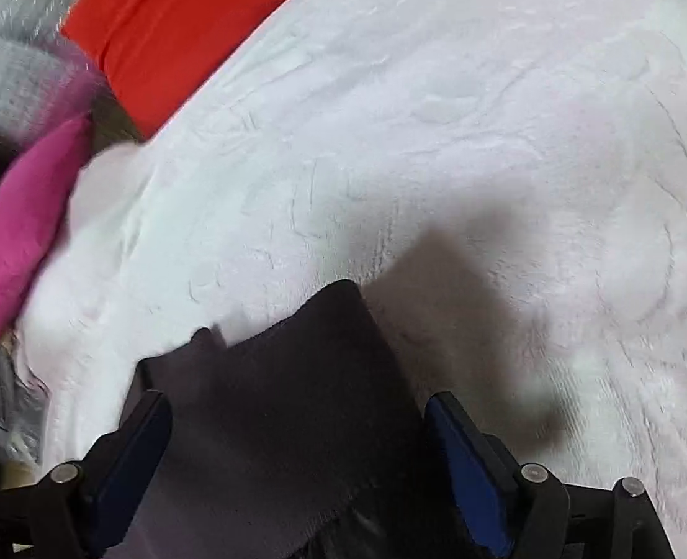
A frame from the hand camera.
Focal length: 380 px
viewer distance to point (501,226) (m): 0.142
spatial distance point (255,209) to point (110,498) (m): 0.198
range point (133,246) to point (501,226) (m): 0.385
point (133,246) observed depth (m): 0.384
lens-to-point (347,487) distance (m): 0.117
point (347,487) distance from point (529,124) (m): 0.159
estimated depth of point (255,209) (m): 0.236
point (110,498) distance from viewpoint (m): 0.061
